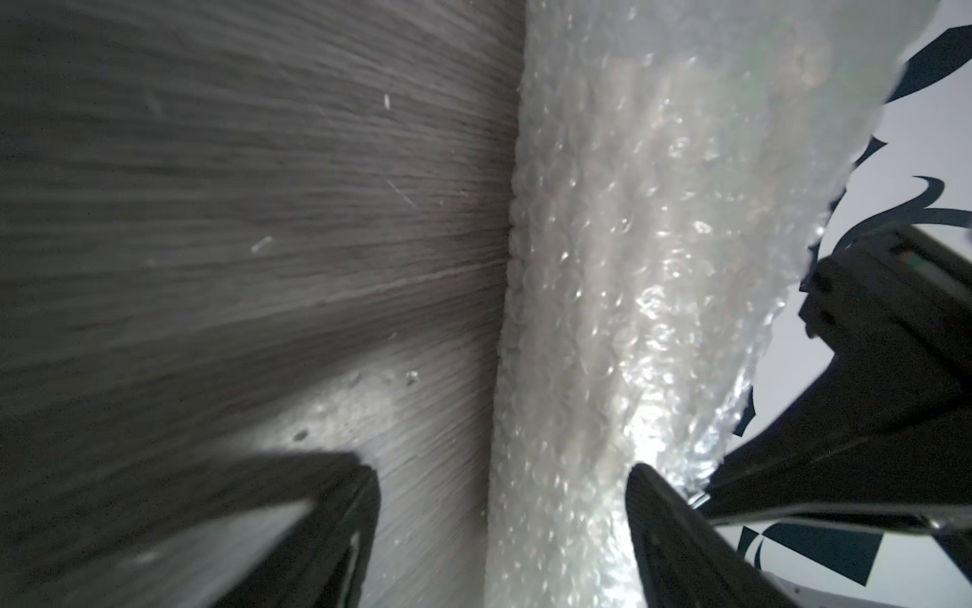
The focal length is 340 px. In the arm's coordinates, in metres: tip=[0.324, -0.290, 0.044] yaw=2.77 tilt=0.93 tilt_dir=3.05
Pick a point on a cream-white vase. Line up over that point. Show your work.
Cream-white vase: pixel (620, 295)
Going straight down, the gripper lands at: (425, 448)
Gap right in the image ~ 0.025 m
Gap up in the image ~ 0.051 m
Image right, in the arm's axes = (cos(yaw), sin(yaw)) = (cos(2.77), sin(2.77)) = (-0.932, 0.363)
Image up, in the arm's axes = (-sin(yaw), cos(yaw)) = (-0.363, -0.932)
Move = gap right * image right + gap up * image up = 0.025 * (-0.932, 0.363) + 0.051 * (-0.363, -0.932) = (-0.042, -0.038) m
New position = tip + move = (0.324, -0.290) + (-0.042, -0.038) = (0.282, -0.328) m
Distance to move = sqrt((-0.042)**2 + (-0.038)**2) = 0.057 m
Lined up to begin with (within 0.02 m)? 0.057 >= 0.02, so no
